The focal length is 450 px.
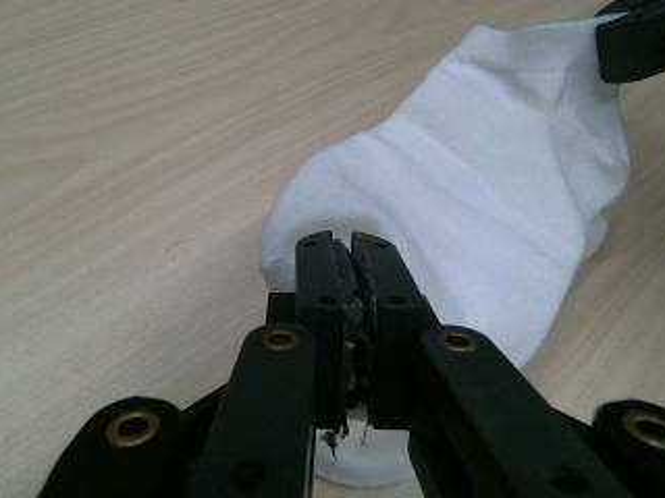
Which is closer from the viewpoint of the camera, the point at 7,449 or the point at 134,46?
the point at 7,449

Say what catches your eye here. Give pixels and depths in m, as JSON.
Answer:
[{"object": "white sock", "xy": [489, 198], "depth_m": 0.145}]

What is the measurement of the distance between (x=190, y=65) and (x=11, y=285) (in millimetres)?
142

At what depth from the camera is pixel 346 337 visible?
80 millimetres

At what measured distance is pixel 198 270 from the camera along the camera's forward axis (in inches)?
6.63

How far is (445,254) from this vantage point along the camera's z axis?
121 millimetres

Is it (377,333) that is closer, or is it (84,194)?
(377,333)

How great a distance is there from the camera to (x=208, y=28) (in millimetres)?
252

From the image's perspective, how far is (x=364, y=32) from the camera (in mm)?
283

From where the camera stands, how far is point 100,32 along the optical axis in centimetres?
23.1

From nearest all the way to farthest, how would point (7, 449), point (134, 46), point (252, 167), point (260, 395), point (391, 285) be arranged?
point (260, 395), point (391, 285), point (7, 449), point (252, 167), point (134, 46)

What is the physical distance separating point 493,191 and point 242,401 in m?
0.12

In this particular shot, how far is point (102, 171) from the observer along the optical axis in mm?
183

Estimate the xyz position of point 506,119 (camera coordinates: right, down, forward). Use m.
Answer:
(0.062, -0.047, 0.166)

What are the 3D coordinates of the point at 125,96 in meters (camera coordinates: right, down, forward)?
(-0.099, -0.073, 0.210)

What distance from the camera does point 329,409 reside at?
0.255 feet

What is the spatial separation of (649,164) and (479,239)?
200 millimetres

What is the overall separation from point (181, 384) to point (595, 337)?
164 millimetres
